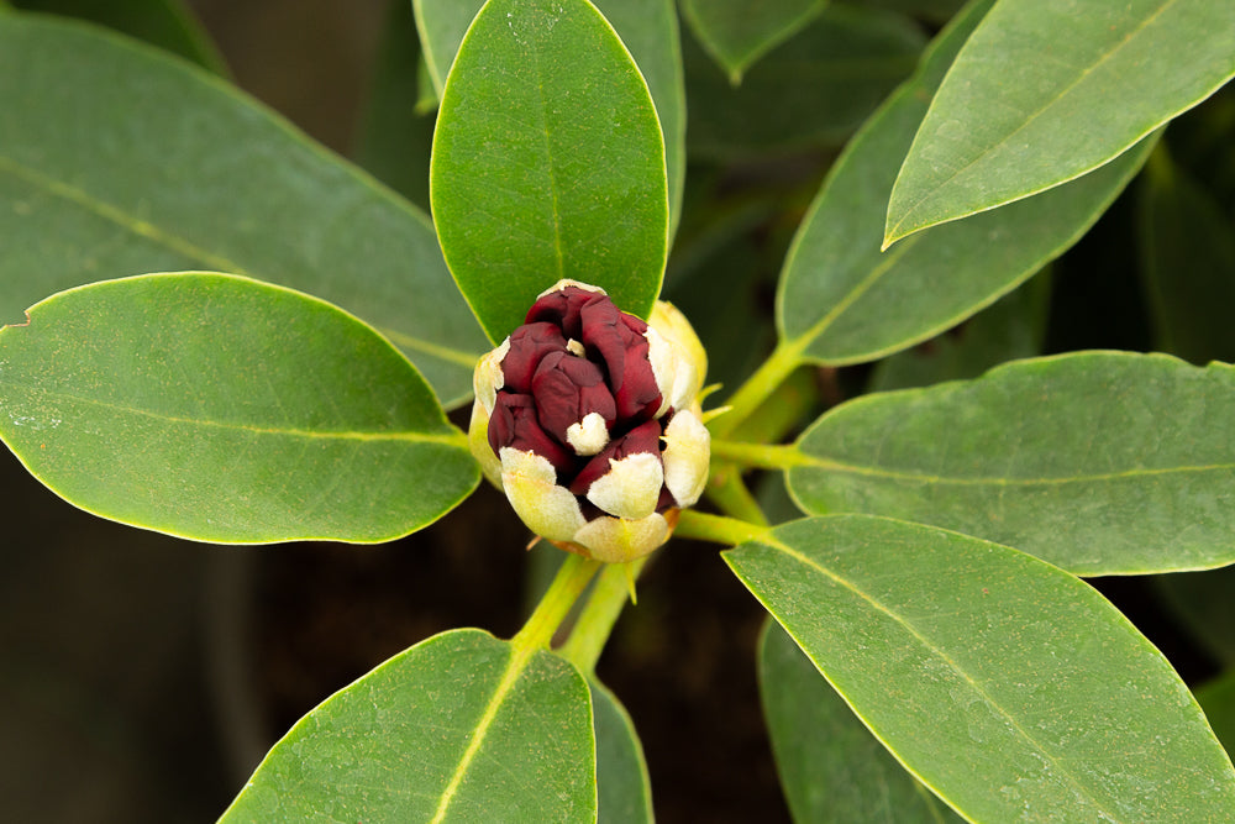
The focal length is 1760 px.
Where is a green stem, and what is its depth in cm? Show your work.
Location: (600, 614)
Edge pixels: (573, 664), (647, 555)
Span in pixels = sqrt((647 - 573)**2 + (664 - 555)**2) = 132 px
Physical span ~ 1.9 cm
Distance from the camera = focal length * physical span / span in pixels = 1760 * 1.9 / 132 = 25.3 cm
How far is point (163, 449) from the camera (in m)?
0.220
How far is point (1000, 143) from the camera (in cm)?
22.0
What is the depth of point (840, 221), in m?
0.282
